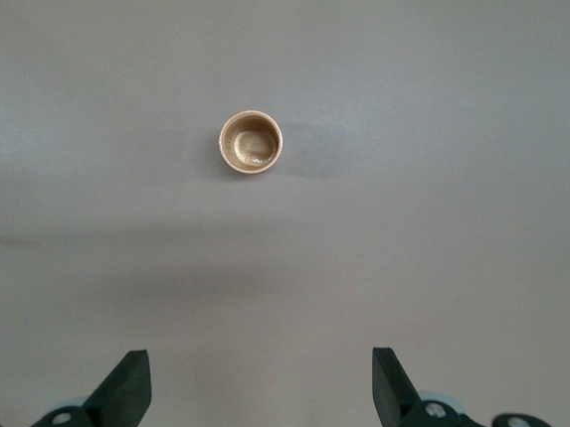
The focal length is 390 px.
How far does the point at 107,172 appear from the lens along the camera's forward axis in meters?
0.621

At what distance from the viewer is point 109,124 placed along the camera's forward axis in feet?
2.005

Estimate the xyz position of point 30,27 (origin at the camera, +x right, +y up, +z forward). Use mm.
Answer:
(-392, 287, 590)

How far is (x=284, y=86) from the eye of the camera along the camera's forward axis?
607 millimetres

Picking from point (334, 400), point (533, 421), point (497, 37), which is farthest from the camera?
point (334, 400)

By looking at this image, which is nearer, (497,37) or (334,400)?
(497,37)

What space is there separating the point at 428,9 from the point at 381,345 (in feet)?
1.818

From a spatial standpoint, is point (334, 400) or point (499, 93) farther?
point (334, 400)

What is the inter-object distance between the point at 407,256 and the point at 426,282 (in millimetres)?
57

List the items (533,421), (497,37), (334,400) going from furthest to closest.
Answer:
(334,400) → (497,37) → (533,421)

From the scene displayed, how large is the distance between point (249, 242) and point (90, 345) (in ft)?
1.084

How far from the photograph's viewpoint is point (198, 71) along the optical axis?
1.975 ft

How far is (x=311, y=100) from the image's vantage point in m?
0.610

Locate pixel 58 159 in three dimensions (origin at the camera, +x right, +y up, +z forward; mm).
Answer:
(-365, 87, 617)

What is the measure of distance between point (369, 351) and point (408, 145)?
357 millimetres

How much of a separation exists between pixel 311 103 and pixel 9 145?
0.488 metres

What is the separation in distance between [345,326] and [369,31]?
0.483 meters

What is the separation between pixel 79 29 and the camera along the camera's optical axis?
1.940 ft

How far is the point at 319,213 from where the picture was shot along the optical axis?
0.634 meters

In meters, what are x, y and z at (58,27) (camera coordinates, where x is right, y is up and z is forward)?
(-0.349, 0.287, 0.591)

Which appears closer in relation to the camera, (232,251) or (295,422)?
(232,251)

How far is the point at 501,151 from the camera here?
0.623 m

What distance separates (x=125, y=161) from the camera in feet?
2.031
